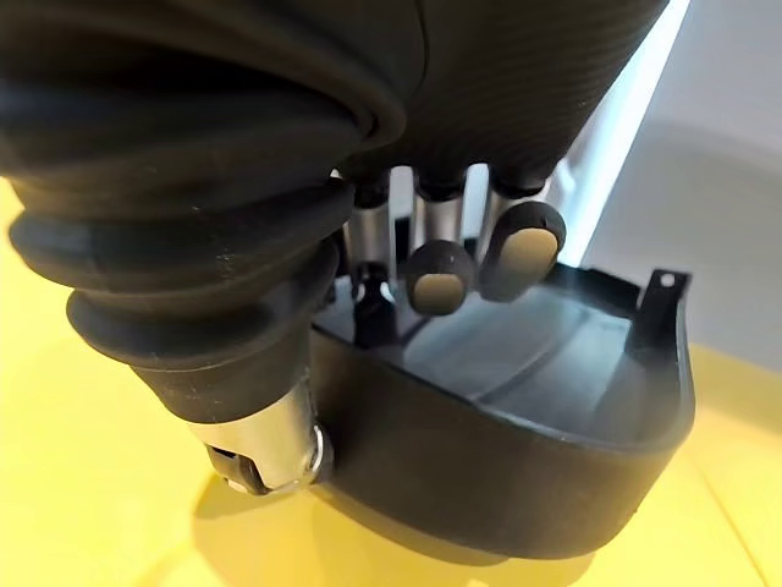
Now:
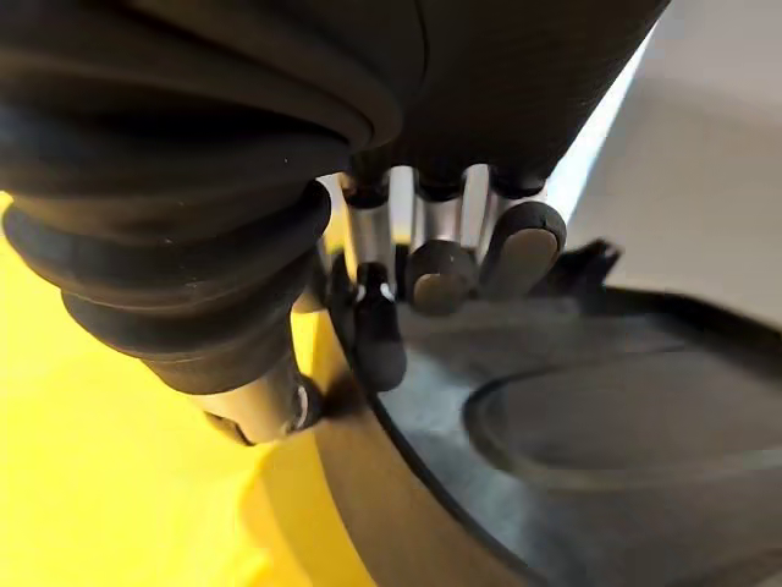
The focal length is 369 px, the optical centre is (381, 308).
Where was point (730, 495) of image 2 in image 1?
out of view
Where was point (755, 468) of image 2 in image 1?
out of view
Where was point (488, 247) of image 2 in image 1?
on the gripper
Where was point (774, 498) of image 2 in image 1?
out of view
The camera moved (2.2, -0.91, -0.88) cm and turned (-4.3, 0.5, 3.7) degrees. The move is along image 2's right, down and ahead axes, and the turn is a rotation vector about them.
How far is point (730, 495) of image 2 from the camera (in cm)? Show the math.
Match in image 1: out of view, so can't triangulate
Estimated depth ≈ 11.7 cm
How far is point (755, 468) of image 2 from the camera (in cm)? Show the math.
Match in image 1: out of view, so can't triangulate
Estimated depth ≈ 12.8 cm
